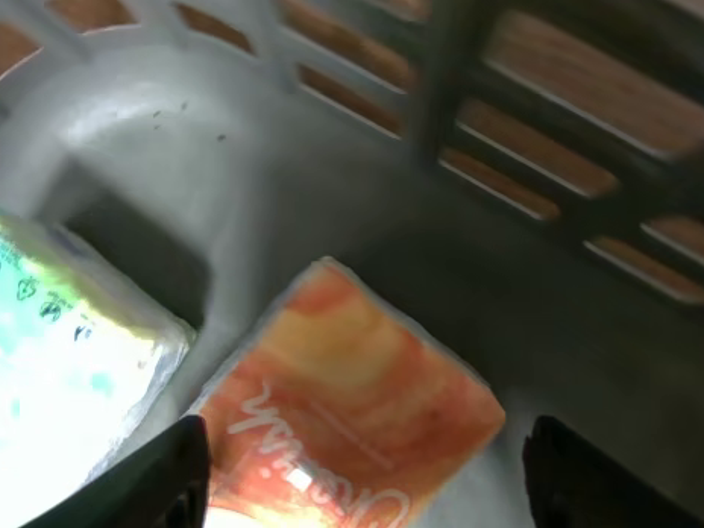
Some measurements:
Operator: fingertips to the pale blue-green packet @ (18,354), forward component along the gripper's pointing direction only?
Robot: 0.5 inches
Operator: How much distance separates the camera from the orange foil packet @ (360,399)?
Robot: 3.9 inches
Operator: Does the pale blue-green packet @ (18,354) appear on the left or right relative to the tool tip?
Robot: Left
Operator: Give me the in-plane correction for aiming the gripper at the orange foil packet @ (360,399).
Robot: 0.0 inches right, 0.2 inches up
Operator: In the gripper's own frame, what's the up/down move from the current aim to the pale blue-green packet @ (18,354)?
Robot: 0.4 inches up
